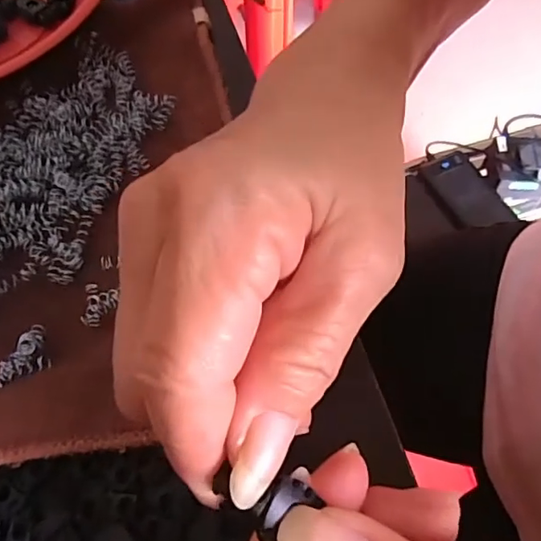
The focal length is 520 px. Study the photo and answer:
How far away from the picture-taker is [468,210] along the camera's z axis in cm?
71.5

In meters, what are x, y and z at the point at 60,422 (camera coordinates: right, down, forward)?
(-0.078, 0.057, 0.192)

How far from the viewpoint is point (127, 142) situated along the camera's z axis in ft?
0.850

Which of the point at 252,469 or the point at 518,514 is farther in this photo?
the point at 518,514

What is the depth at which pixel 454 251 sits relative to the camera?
1.573ft

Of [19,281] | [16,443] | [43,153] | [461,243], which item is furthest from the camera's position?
[461,243]

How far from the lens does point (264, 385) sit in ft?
0.396

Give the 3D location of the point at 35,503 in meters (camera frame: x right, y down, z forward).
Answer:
(-0.085, 0.084, 0.187)

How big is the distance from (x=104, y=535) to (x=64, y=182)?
157 mm

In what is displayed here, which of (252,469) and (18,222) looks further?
(18,222)

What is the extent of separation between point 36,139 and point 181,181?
191 mm

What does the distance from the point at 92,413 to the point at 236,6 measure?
4.590ft

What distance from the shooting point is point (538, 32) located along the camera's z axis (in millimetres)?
788

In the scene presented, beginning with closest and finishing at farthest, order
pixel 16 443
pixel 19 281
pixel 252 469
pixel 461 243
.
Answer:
pixel 252 469
pixel 16 443
pixel 19 281
pixel 461 243

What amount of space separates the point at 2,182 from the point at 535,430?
1.003 ft

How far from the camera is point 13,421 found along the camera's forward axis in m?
0.194

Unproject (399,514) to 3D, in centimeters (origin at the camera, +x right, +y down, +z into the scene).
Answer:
(3.5, 6.7, 14.6)

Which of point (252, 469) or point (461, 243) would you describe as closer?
point (252, 469)

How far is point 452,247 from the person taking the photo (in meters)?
0.480

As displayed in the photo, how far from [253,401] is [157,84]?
0.707 ft

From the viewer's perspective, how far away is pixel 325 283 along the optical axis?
0.123 metres

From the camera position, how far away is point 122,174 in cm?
25.1

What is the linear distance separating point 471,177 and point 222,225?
71.9cm
